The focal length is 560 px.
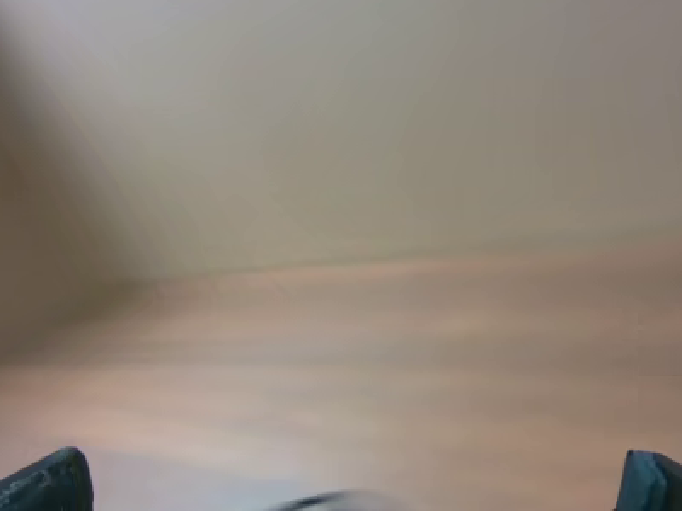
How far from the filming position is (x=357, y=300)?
64.5cm

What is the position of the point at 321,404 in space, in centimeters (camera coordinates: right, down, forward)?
(-1.7, 13.0, 47.9)

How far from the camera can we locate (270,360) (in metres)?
0.59

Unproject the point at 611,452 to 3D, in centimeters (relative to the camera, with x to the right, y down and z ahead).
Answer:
(16.0, 11.6, 31.5)

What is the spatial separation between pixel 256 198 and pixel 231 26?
0.810ft

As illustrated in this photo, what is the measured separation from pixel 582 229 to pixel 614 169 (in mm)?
71

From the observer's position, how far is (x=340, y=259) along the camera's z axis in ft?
2.60

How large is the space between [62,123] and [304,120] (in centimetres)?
51.9

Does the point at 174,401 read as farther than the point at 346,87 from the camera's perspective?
No

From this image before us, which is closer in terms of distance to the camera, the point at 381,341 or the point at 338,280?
the point at 381,341

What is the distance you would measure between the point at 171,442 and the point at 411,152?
0.42 m

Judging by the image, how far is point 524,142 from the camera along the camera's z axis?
1.971 feet

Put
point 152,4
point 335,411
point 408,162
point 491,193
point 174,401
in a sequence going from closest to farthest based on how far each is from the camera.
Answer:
point 335,411 → point 174,401 → point 491,193 → point 408,162 → point 152,4

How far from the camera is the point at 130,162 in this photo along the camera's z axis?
98.4 centimetres

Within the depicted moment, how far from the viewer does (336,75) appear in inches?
27.13

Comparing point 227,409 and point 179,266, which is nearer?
point 227,409

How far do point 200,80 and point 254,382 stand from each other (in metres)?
0.47

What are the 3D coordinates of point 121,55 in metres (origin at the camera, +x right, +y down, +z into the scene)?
(-0.336, -0.308, 0.873)

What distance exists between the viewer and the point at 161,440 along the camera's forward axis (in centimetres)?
52.6

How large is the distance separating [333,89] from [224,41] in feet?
0.57

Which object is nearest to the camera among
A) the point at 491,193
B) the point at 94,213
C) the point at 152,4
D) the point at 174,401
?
the point at 174,401

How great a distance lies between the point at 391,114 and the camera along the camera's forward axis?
2.215ft

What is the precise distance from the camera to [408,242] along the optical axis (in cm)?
74.9
